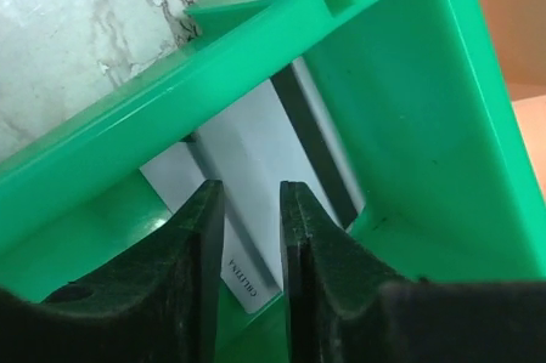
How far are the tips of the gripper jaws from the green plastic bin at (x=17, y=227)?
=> About 7.4 centimeters straight-line.
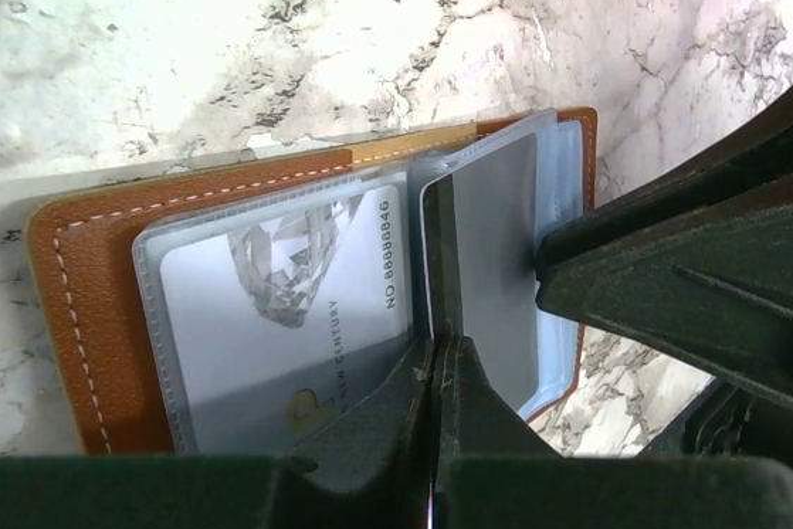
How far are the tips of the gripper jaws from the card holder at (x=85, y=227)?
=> About 8.1 centimeters straight-line.
